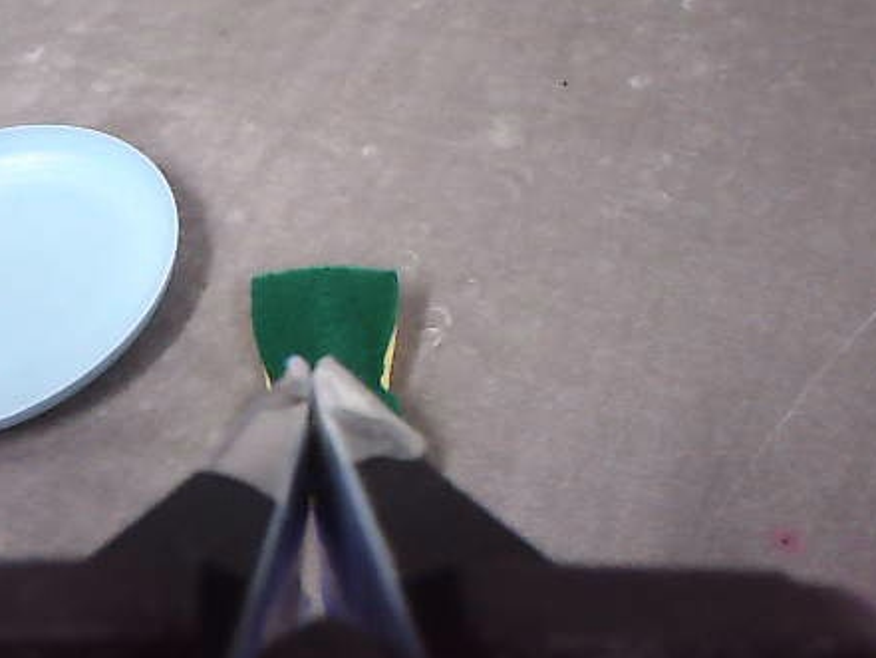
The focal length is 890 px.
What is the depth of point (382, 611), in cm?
8.2
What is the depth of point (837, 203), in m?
0.435
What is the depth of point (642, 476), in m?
0.357
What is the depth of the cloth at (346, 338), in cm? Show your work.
Physical size ≈ 6.2 cm
Edges: (255, 338), (396, 338)
Size in pixels = 396 - 255 = 141 px
Distance from the camera = focal length × physical size / size in pixels = 890 × 6.2 / 141 = 39.1 cm
